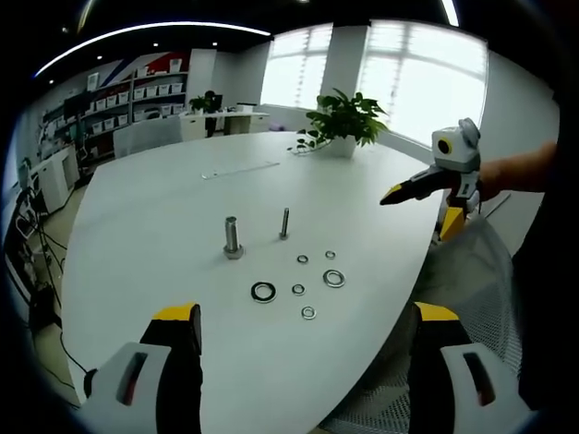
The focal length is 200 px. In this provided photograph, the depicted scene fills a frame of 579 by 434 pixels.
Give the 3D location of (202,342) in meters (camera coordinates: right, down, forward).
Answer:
(-0.104, 0.145, 0.178)

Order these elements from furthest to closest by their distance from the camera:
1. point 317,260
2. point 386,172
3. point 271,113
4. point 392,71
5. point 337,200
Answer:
point 271,113, point 392,71, point 386,172, point 337,200, point 317,260

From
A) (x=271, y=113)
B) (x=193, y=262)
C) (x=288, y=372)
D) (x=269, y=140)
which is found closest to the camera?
(x=288, y=372)

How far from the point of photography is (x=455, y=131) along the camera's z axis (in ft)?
0.59

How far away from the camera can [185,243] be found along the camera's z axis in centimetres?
31.3

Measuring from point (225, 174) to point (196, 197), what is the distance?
0.16 meters

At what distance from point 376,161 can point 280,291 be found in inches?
41.64

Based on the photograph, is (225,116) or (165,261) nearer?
(165,261)

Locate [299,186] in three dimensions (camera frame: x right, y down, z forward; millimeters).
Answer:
(30, -92, 577)

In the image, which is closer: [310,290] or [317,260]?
[310,290]

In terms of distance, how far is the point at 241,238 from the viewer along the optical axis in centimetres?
34.6

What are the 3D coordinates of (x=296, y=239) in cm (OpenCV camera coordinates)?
(1.4, 4.2, 36.5)

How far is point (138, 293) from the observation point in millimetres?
207

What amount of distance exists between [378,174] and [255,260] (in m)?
0.74

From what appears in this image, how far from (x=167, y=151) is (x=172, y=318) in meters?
0.95

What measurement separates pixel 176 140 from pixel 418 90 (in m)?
2.84

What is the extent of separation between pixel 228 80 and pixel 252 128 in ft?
8.44

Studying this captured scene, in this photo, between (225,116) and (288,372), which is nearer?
(288,372)

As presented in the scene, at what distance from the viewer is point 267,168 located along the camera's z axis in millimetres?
674

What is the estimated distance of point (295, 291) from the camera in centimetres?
26.5

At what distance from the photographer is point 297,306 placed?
24.4 centimetres

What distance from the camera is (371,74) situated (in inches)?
86.80

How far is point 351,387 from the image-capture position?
14.9 cm
